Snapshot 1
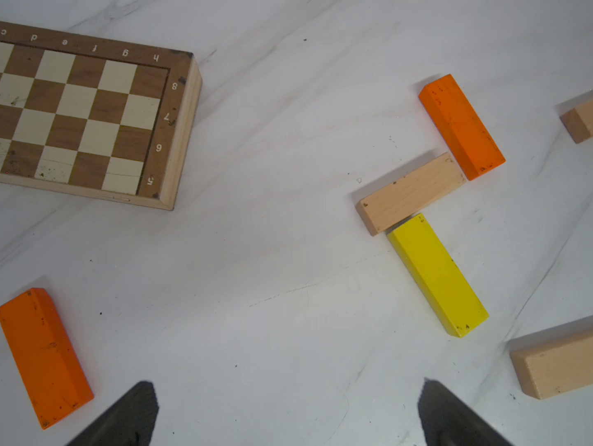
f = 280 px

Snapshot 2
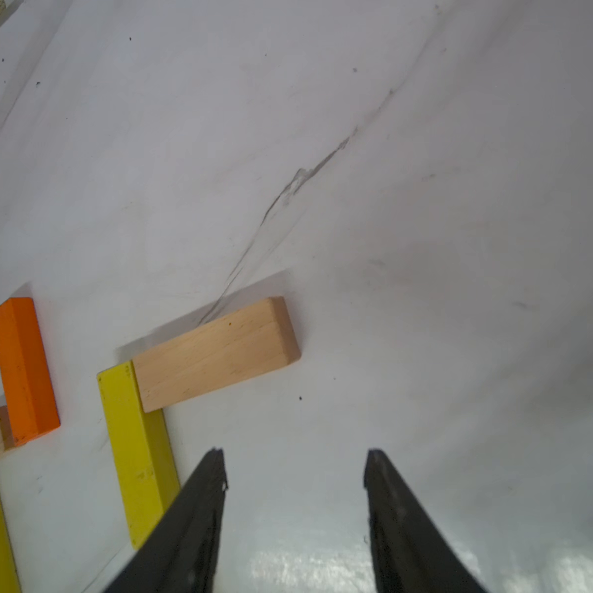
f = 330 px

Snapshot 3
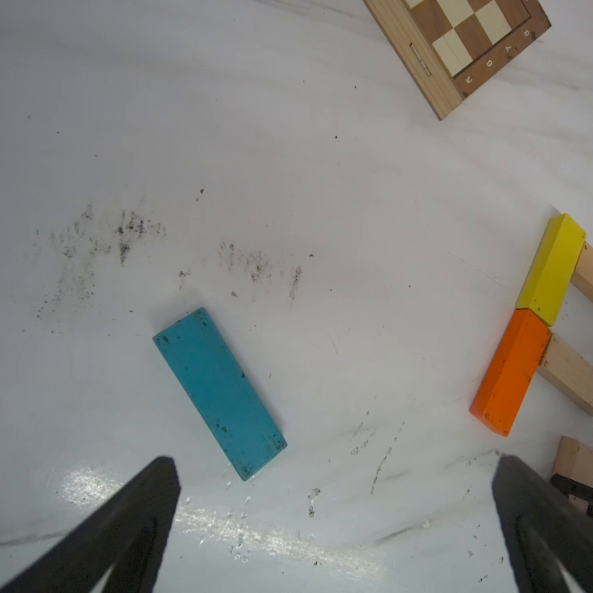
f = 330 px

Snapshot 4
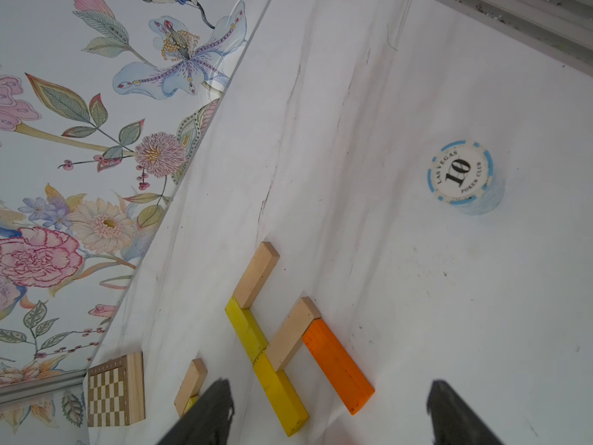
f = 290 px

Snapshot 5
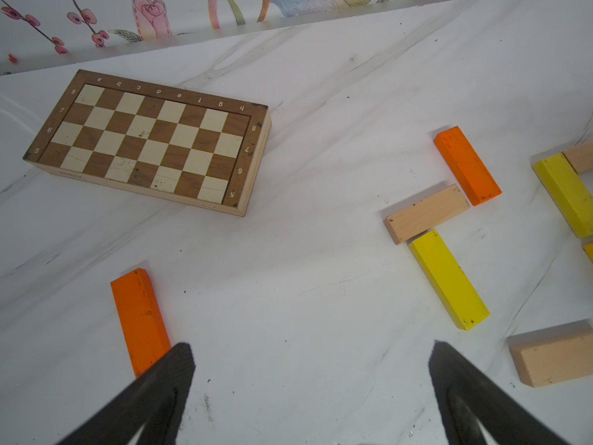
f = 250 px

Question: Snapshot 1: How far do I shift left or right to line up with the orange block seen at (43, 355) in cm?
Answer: left by 17.4

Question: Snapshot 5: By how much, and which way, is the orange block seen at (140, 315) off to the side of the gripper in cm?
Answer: left by 16.1

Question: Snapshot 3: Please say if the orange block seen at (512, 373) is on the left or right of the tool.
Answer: right

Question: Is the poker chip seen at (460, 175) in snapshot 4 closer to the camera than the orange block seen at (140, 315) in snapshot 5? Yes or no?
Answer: yes

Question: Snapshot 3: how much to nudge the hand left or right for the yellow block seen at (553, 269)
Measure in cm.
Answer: right by 17.7

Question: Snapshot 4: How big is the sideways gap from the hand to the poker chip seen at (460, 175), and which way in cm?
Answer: right by 8.5

